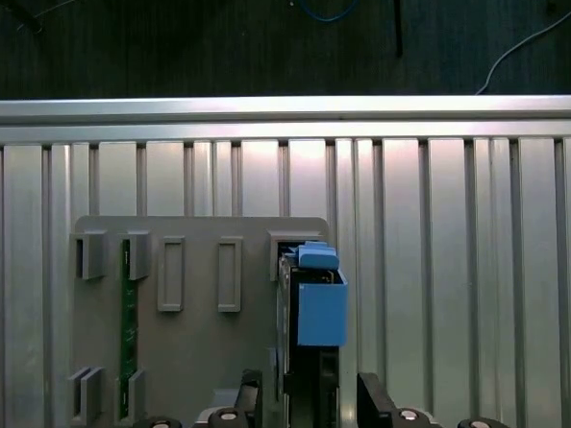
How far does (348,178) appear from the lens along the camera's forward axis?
0.32m

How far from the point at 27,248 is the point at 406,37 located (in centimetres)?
119.2

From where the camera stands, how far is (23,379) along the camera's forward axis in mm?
308

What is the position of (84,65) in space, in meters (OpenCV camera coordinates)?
(-0.608, -0.448, 1.149)

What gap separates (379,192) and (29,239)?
29.5 cm

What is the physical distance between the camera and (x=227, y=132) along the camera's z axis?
321mm

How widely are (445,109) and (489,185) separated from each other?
0.07 meters

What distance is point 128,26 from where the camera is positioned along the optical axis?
1.16 m

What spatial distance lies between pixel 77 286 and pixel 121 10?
1.14 m

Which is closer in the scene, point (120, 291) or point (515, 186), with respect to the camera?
point (120, 291)

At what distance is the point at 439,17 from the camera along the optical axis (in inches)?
46.67

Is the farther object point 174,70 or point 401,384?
point 174,70

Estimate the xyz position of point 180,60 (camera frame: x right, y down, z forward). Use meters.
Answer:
(-0.318, -0.462, 1.155)

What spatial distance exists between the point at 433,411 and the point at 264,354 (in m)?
0.15

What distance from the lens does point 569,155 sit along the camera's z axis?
326 millimetres

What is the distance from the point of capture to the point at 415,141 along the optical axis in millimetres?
324

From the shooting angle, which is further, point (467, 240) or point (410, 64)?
point (410, 64)

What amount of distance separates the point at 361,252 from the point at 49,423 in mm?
296

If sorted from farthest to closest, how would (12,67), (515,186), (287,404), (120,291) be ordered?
(12,67), (515,186), (120,291), (287,404)

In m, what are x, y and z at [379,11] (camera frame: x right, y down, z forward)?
(0.289, -0.625, 1.180)

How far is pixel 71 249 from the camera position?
0.28 metres

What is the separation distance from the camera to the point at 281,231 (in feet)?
1.01

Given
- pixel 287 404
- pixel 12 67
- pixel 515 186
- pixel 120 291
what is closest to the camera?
pixel 287 404
